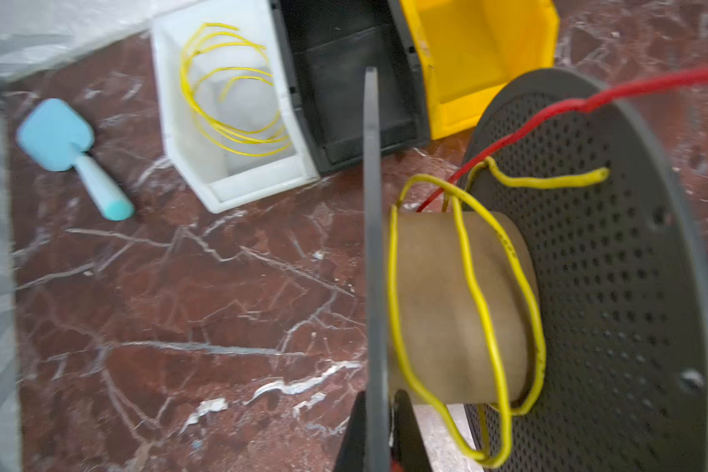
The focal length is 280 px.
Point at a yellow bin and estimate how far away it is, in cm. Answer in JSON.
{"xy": [484, 65], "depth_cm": 32.3}
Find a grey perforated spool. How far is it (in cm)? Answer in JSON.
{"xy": [600, 302], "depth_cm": 8.2}
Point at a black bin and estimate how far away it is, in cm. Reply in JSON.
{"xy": [346, 87], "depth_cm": 33.5}
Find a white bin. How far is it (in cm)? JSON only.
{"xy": [255, 190], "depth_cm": 29.0}
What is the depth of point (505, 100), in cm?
13.2
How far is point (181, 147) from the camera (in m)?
0.26
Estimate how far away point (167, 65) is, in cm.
27.5
